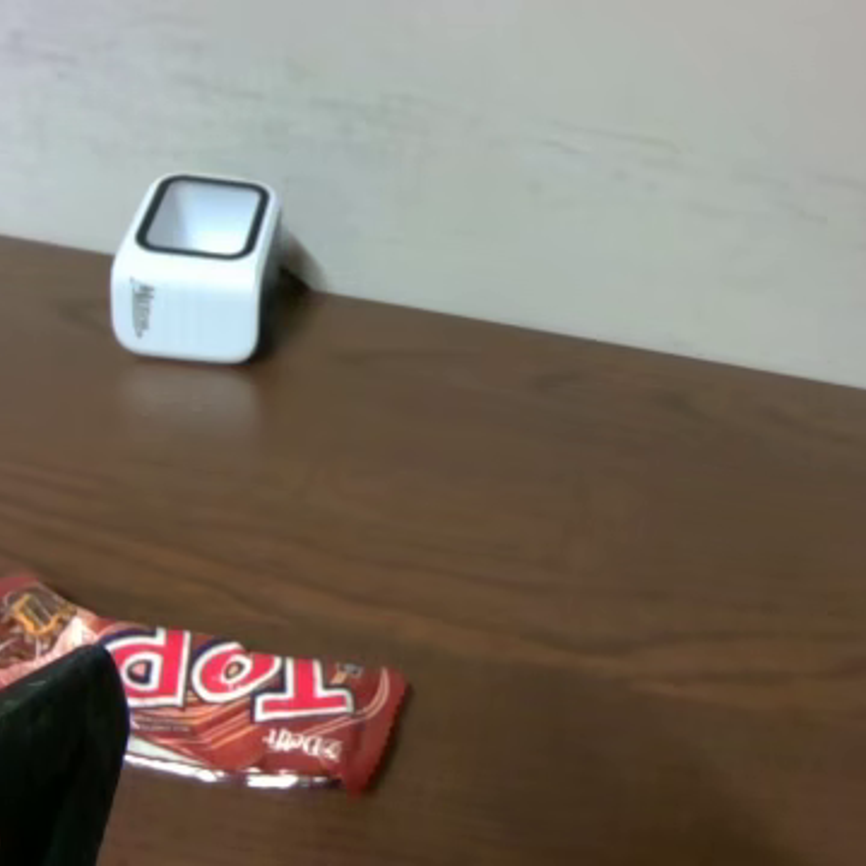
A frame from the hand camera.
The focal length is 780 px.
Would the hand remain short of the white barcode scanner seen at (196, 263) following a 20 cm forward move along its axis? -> yes
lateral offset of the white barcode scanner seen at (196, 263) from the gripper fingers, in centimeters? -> left 18.9 cm
